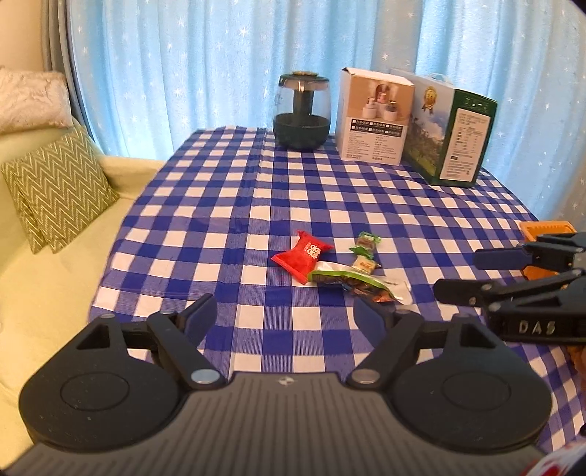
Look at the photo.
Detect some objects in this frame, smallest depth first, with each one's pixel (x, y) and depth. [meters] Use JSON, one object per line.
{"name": "red snack packet", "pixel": [299, 261], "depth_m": 0.301}
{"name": "small yellow wrapped candy", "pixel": [362, 263], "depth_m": 0.309}
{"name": "green snack packet", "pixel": [366, 243], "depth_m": 0.335}
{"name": "green cardboard box", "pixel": [450, 127], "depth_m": 0.412}
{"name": "white cardboard box", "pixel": [374, 110], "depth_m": 0.481}
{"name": "dark green humidifier", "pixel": [301, 118], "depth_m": 0.548}

